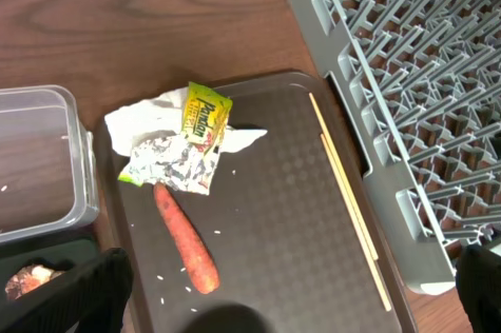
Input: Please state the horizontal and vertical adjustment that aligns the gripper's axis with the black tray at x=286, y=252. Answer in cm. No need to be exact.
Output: It's 1 cm to the left and 23 cm down in the gripper's frame.
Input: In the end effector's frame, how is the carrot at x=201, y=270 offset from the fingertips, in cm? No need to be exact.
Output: The fingertips will meet the carrot at x=201, y=270 after a gripper-frame move of 10 cm to the left, 21 cm down and 20 cm forward.
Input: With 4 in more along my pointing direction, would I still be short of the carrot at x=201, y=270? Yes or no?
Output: yes
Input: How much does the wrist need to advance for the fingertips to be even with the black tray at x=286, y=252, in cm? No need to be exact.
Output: Close to 24 cm.
